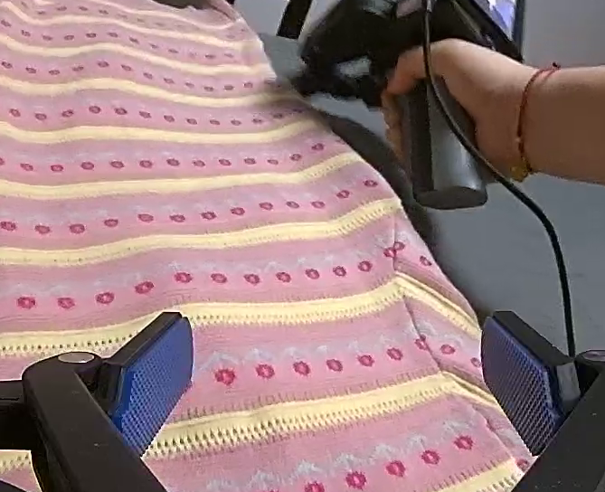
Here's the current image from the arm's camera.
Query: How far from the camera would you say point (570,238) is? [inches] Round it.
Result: about 20in
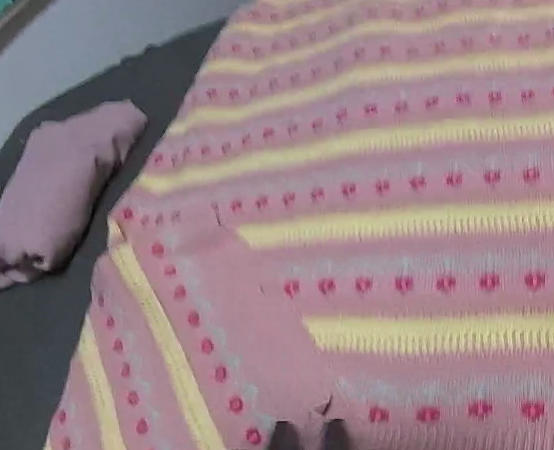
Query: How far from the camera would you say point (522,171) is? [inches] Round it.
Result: about 7in
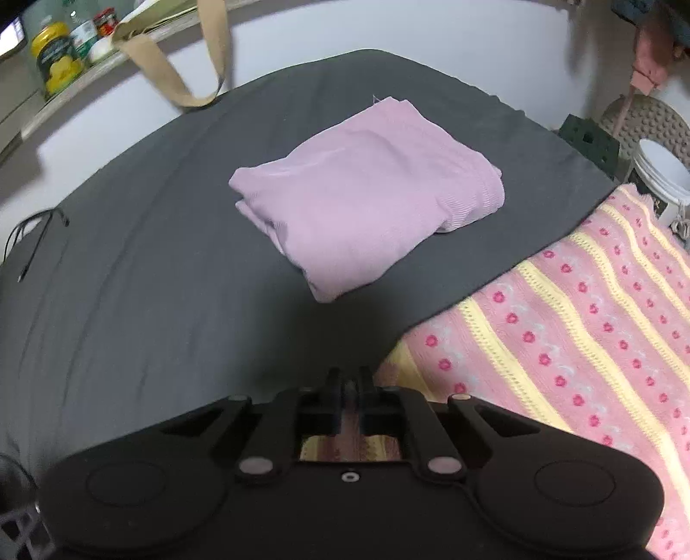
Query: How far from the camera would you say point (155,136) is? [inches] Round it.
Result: about 14in
